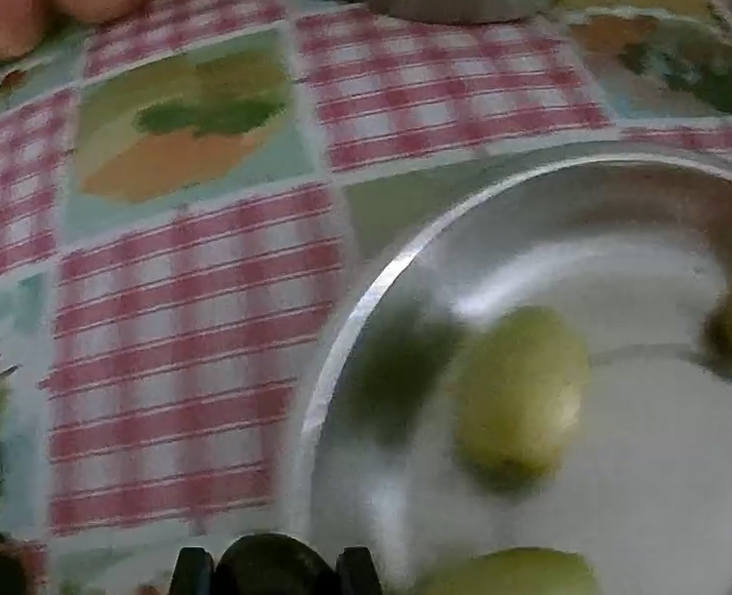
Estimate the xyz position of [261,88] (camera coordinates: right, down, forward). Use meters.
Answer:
(-0.045, -0.100, 0.268)

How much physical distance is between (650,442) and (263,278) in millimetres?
146

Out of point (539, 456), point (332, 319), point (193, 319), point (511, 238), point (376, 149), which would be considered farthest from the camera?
point (376, 149)

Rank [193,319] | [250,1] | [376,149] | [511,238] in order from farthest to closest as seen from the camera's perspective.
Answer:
1. [250,1]
2. [376,149]
3. [193,319]
4. [511,238]

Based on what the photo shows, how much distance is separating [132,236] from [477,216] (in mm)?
141

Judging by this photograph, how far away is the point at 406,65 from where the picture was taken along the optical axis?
264 mm

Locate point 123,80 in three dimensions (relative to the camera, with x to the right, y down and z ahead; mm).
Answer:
(-124, -123, 291)

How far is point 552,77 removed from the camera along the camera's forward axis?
0.25m

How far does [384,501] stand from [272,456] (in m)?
0.04

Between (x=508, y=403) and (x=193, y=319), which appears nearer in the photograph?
(x=508, y=403)

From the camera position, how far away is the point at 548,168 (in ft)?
0.61

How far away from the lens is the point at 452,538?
0.542ft

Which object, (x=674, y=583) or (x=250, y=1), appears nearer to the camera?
(x=674, y=583)

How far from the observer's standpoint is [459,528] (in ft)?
0.55

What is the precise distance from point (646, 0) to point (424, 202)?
20.0cm

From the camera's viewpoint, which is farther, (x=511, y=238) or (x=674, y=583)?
(x=511, y=238)

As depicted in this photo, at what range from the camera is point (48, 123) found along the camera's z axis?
0.28 m

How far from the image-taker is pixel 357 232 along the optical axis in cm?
22.2

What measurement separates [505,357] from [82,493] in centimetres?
15.0

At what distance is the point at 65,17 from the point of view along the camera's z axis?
34.9 centimetres

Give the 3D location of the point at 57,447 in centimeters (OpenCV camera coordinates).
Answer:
(-11.4, 5.3, 19.5)

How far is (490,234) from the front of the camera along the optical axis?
0.19 metres

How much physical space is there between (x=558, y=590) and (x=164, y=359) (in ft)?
0.50
